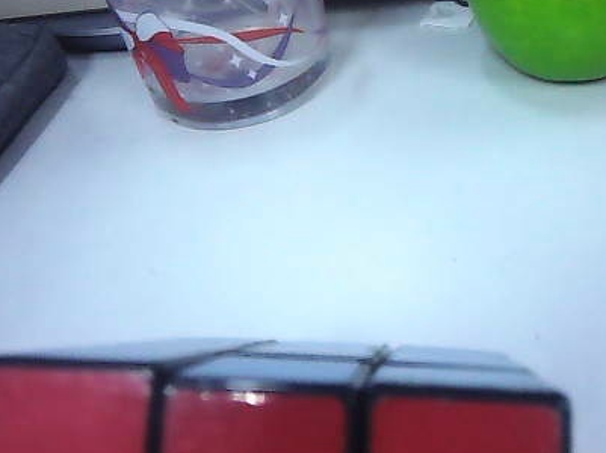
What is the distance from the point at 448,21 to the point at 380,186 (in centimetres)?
11.0

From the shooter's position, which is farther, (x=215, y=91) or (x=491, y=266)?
(x=215, y=91)

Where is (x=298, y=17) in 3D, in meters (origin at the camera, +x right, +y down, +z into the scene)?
(-0.002, -0.075, 0.246)

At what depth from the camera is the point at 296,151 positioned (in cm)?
23.7

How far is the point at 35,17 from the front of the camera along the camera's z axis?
330 mm

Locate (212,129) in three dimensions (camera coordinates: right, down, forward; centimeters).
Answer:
(-3.3, -3.6, 25.6)

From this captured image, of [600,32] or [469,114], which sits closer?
[600,32]

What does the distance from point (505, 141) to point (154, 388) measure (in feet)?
0.582

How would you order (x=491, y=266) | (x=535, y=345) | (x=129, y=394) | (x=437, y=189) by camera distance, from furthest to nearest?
(x=437, y=189)
(x=491, y=266)
(x=535, y=345)
(x=129, y=394)

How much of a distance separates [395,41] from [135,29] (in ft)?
0.347

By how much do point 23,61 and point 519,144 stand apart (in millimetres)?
200

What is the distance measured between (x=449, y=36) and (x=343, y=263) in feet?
0.432

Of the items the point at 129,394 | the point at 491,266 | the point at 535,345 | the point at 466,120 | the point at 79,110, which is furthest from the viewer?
the point at 79,110

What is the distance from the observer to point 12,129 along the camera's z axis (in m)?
0.275

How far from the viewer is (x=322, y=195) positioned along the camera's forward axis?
217 mm

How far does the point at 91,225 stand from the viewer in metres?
0.228

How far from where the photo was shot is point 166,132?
0.863ft

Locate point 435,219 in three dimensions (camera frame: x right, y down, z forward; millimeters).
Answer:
(39, -2, 197)

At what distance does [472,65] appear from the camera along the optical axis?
257 mm

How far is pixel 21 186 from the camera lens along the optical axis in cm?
25.4

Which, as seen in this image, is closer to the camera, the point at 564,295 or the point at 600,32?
the point at 564,295

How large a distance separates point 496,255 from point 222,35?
117 mm

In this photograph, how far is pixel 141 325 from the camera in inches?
7.49
